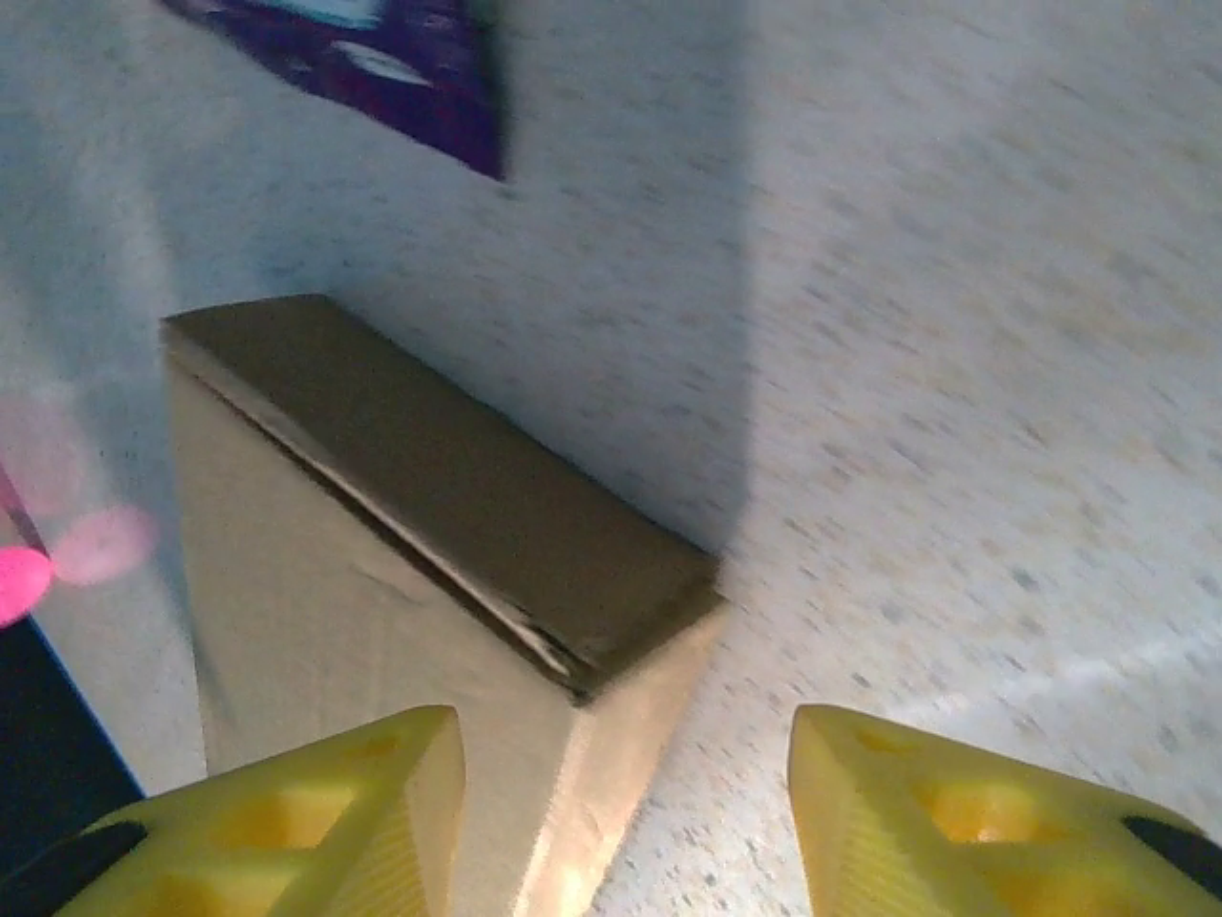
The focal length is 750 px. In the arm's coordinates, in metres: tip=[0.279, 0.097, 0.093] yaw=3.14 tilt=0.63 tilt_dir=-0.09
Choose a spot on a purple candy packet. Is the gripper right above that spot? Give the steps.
Purple candy packet: at (405, 62)
Where the gripper would land: (861, 497)
Offset right in the image ~ -0.107 m
Offset up in the image ~ 0.087 m
Image right, in the arm's axes = (cos(yaw), sin(yaw)) = (cos(3.14), sin(3.14)) = (-1.000, 0.002)
Image up, in the arm's axes = (-sin(yaw), cos(yaw)) = (-0.002, -1.000)
Move = offset right * image right + offset up * image up = -0.107 * (-1.000, 0.002) + 0.087 * (-0.002, -1.000) = (0.107, -0.087) m
Target = tip + move = (0.279, 0.097) + (0.107, -0.087) = (0.386, 0.010) m
Distance to move = sqrt(0.107**2 + (-0.087)**2) = 0.138 m
Lined up (within 0.02 m)? 0.138 >= 0.02, so no
